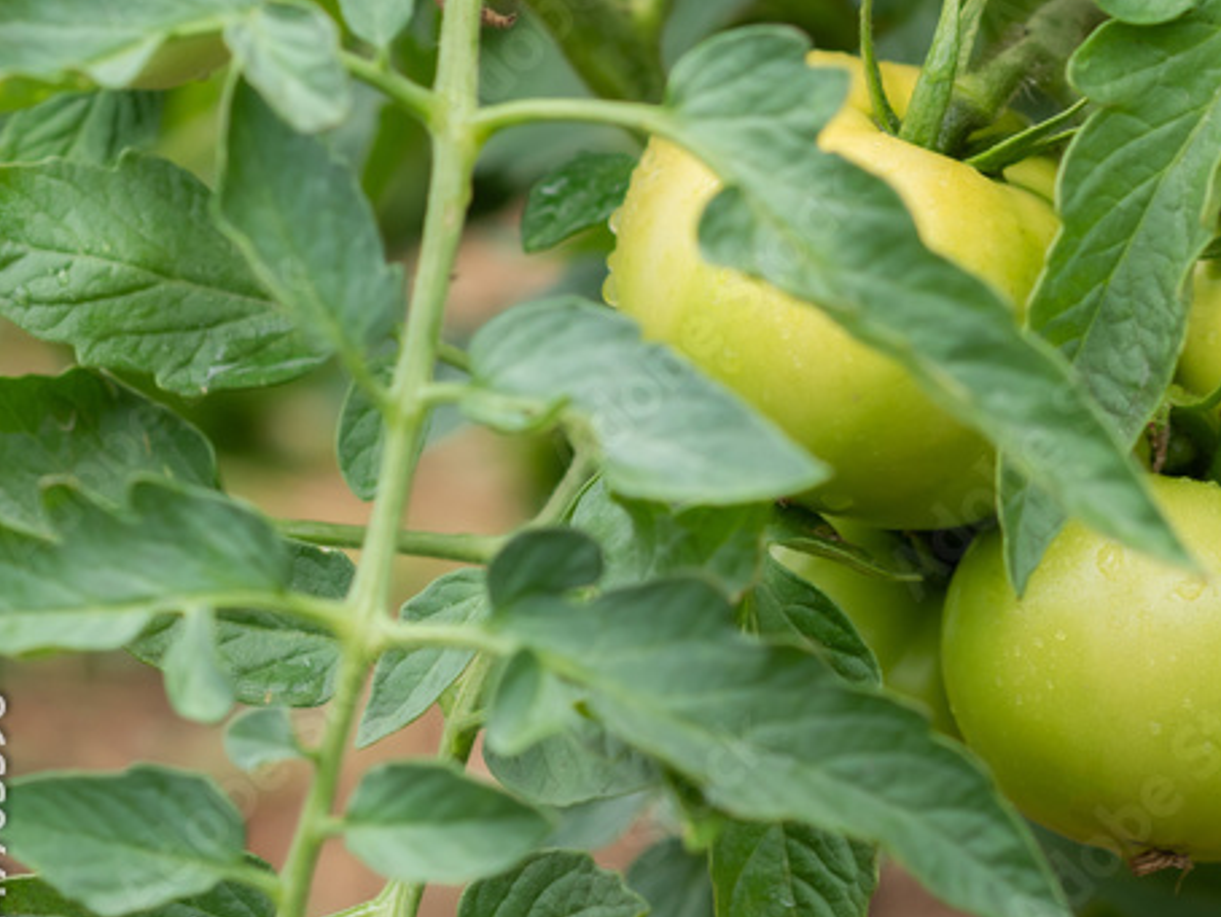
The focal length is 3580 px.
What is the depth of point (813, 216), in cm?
47.6
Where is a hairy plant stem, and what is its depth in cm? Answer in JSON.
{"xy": [394, 442], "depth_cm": 49.2}
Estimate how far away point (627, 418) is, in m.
0.472
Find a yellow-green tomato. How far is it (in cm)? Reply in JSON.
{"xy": [1182, 681], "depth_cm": 56.7}
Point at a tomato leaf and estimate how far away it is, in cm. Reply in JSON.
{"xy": [794, 740], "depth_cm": 46.2}
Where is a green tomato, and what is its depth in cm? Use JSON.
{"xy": [813, 350], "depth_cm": 54.7}
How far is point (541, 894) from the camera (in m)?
0.545
